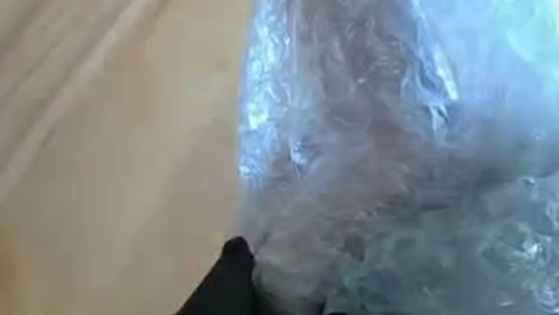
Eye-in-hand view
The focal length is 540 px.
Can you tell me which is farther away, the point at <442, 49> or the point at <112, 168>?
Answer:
the point at <112, 168>
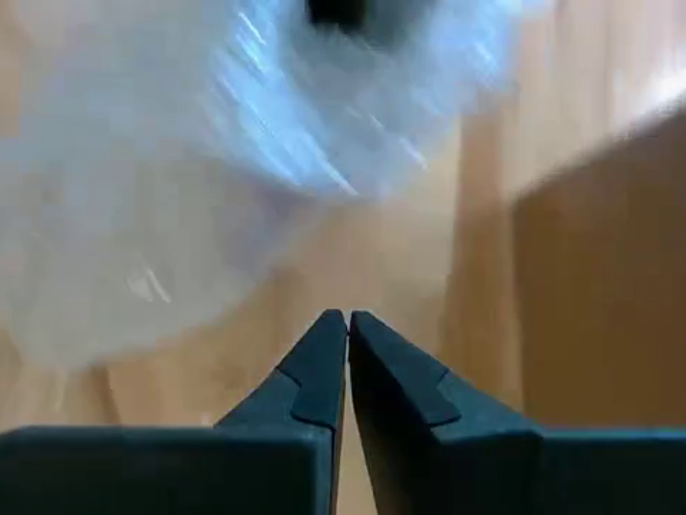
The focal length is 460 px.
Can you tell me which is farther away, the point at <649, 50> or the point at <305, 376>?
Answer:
the point at <649, 50>
